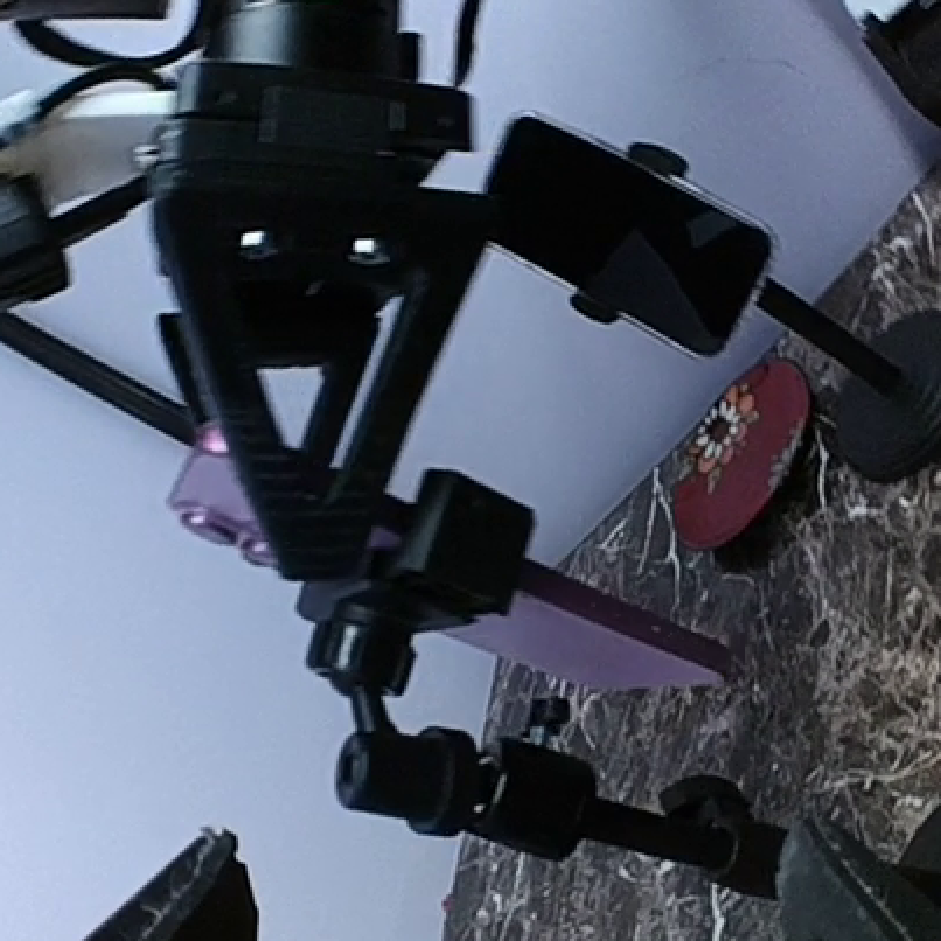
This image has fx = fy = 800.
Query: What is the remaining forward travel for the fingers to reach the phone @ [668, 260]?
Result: Approximately 12.3 inches.
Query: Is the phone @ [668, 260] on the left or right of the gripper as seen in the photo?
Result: Right.
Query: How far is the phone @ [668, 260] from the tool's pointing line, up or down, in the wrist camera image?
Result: 0.8 inches up.
